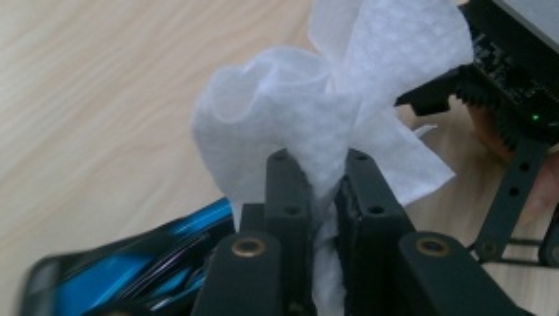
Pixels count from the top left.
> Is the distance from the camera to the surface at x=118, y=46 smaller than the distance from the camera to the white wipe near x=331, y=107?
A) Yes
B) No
B) No
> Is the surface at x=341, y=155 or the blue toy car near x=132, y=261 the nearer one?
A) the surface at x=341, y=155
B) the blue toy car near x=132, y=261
A) the surface at x=341, y=155
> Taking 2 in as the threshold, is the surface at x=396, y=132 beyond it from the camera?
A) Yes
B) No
A) Yes
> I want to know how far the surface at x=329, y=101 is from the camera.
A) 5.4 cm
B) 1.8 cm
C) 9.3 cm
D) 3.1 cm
C) 9.3 cm
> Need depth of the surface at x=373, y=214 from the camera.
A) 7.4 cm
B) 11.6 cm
A) 7.4 cm
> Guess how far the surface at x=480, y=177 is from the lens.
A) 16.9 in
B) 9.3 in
B) 9.3 in
